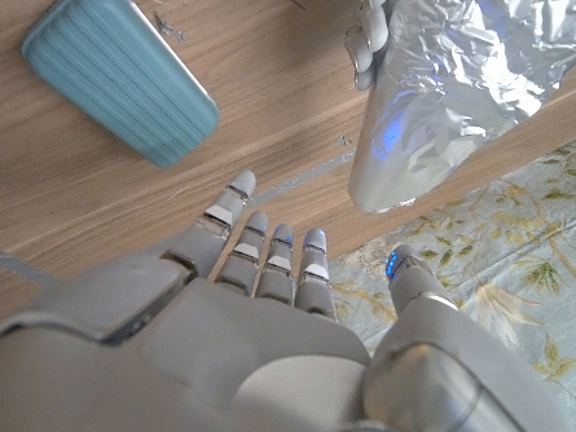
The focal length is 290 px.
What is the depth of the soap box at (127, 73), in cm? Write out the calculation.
Physical span ≈ 7.4 cm
Edges: (88, 113), (162, 39)
Span in the image = √((162 - 88)² + (113 - 39)²) = 105 px
Depth = focal length × physical span / span in the image = 290 × 7.4 / 105 = 20.4 cm
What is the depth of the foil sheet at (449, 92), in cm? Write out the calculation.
Physical span ≈ 10.9 cm
Edges: (376, 74), (534, 113)
Span in the image = √((534 - 376)² + (113 - 74)²) = 163 px
Depth = focal length × physical span / span in the image = 290 × 10.9 / 163 = 19.4 cm
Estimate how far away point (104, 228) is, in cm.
34.2
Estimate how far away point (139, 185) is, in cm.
32.2
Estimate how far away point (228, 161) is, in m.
0.34
